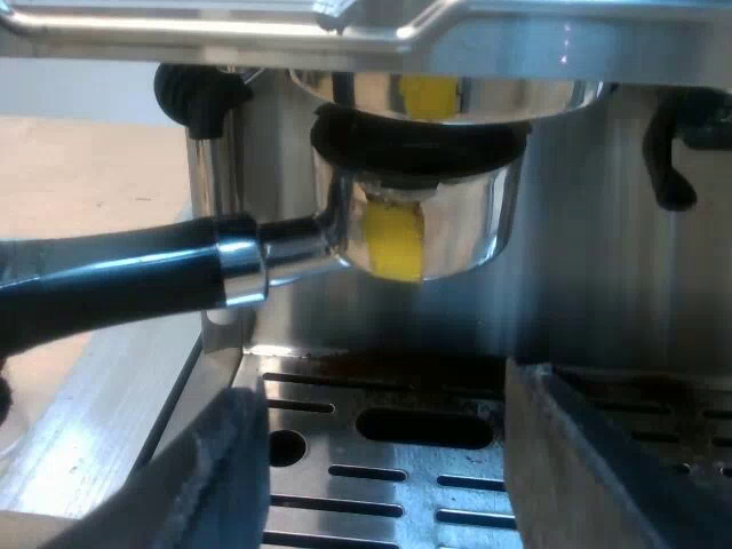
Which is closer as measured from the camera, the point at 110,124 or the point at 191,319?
the point at 191,319

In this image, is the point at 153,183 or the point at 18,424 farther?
the point at 153,183

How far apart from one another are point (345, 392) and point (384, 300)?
0.044m

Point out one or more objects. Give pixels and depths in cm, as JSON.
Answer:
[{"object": "drip tray", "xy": [376, 476], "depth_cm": 26.9}, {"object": "holder", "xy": [429, 223], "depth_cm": 18.9}]

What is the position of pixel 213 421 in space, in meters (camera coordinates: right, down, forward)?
(-0.023, 0.019, 0.101)

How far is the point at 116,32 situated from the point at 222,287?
7.6 cm

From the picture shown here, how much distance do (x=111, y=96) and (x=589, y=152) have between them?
0.574 metres

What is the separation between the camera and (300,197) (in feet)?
0.929

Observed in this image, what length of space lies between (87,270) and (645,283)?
0.220 m

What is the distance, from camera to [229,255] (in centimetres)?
19.4

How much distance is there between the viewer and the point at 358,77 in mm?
158

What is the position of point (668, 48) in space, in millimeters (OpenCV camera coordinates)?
(55, -45, 132)

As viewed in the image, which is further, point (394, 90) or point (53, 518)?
point (53, 518)

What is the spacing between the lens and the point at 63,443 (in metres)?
0.287

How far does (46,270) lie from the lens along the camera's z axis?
0.589 ft

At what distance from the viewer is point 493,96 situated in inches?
6.19

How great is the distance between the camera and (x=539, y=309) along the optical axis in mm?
306

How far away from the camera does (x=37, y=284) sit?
17.7 cm
